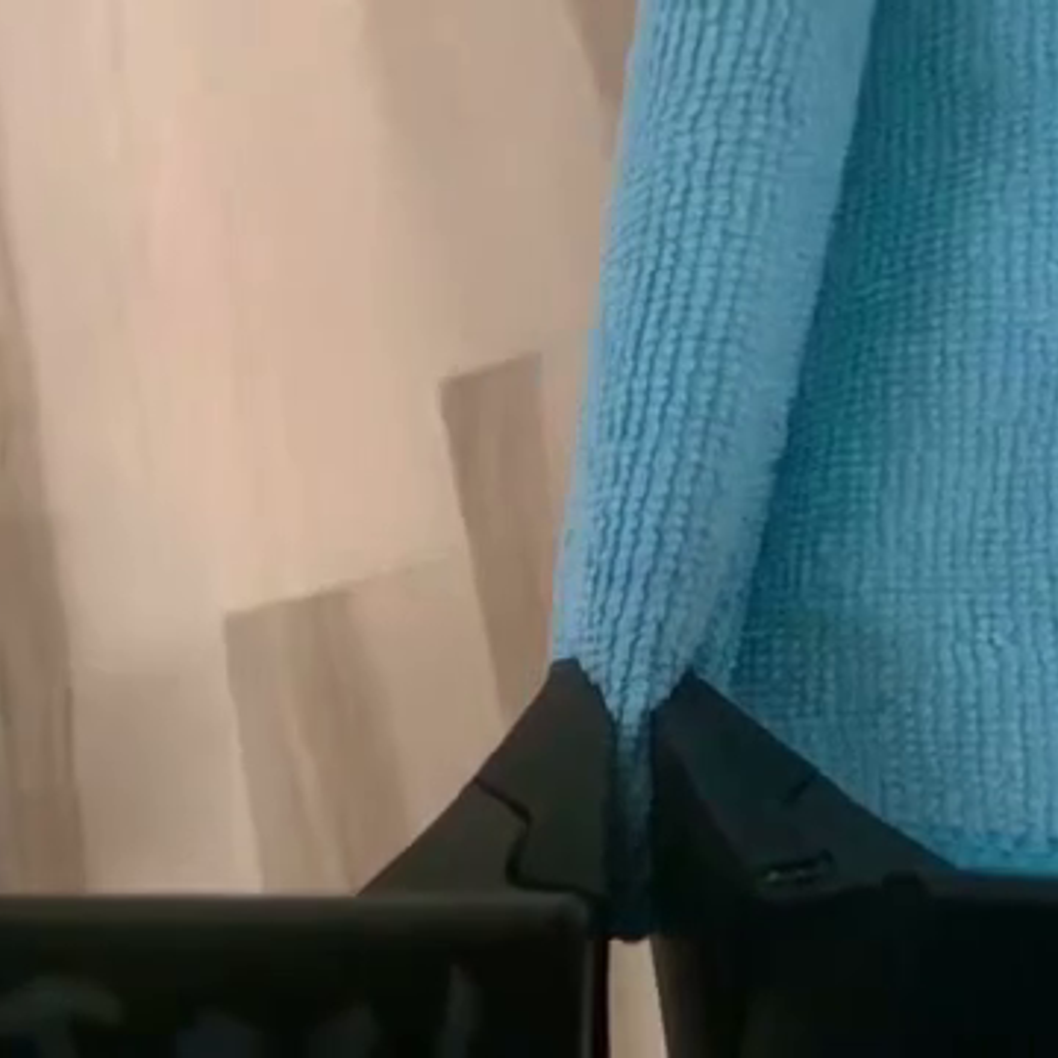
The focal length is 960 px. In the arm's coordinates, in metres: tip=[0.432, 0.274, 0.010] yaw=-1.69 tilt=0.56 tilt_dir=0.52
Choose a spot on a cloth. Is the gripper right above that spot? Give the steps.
Cloth: at (601, 624)
Where the gripper would land: (640, 683)
Error right in the image ~ 0.001 m
Error up in the image ~ 0.008 m
Image right, in the arm's axes = (cos(yaw), sin(yaw)) = (cos(-1.69), sin(-1.69)) = (-0.119, -0.993)
Image up, in the arm's axes = (-sin(yaw), cos(yaw)) = (0.993, -0.119)
Move = error right * image right + error up * image up = 0.001 * (-0.119, -0.993) + 0.008 * (0.993, -0.119) = (0.008, -0.002) m
Target = tip + move = (0.432, 0.274) + (0.008, -0.002) = (0.440, 0.272) m
Length of the move = sqrt(0.008**2 + (-0.002)**2) = 0.008 m
Lined up (within 0.02 m)? 0.008 < 0.02, so yes
